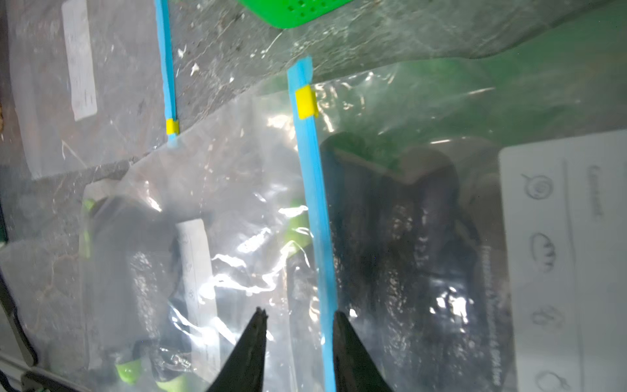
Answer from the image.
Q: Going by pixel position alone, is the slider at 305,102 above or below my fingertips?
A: Above.
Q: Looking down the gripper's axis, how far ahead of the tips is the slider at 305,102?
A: ~0.062 m.
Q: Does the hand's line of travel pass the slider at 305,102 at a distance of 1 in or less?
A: No.
